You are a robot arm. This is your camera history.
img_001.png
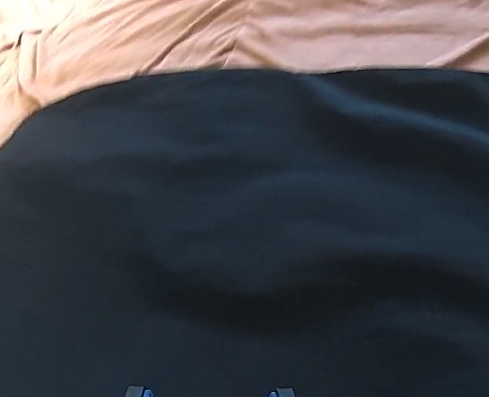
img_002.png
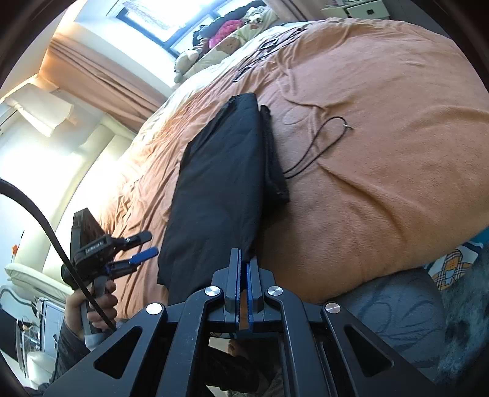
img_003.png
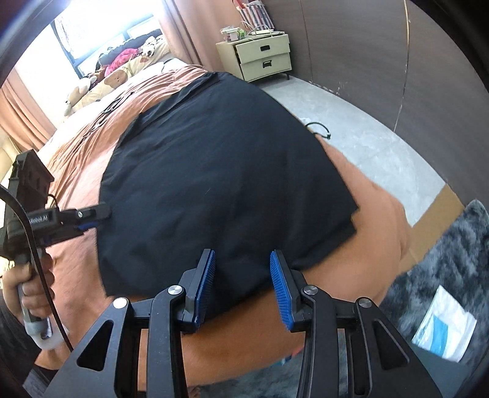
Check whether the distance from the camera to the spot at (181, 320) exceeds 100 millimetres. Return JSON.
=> {"answer": false}
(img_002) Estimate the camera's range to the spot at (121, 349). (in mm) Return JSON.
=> {"answer_mm": 45}
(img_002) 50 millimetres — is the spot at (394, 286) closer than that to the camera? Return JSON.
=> {"answer": false}
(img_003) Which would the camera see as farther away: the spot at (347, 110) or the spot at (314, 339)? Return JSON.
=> {"answer": "spot at (347, 110)"}
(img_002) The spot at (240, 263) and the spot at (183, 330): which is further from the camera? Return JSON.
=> {"answer": "spot at (240, 263)"}
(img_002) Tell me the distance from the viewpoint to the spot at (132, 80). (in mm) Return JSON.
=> {"answer_mm": 1201}
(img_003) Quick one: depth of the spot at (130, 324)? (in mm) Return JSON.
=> {"answer_mm": 57}
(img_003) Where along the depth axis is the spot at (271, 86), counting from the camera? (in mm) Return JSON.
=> {"answer_mm": 1267}
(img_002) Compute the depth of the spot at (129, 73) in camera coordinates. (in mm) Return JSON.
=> {"answer_mm": 1165}
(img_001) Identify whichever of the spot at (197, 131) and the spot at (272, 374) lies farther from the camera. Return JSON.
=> {"answer": "spot at (197, 131)"}
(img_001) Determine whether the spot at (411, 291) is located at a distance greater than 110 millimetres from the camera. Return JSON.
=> {"answer": true}
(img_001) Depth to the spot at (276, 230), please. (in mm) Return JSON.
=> {"answer_mm": 191}
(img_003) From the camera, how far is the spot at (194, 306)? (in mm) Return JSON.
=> {"answer_mm": 69}
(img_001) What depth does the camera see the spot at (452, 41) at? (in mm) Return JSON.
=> {"answer_mm": 306}
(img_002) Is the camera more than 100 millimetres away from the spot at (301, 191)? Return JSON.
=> {"answer": true}
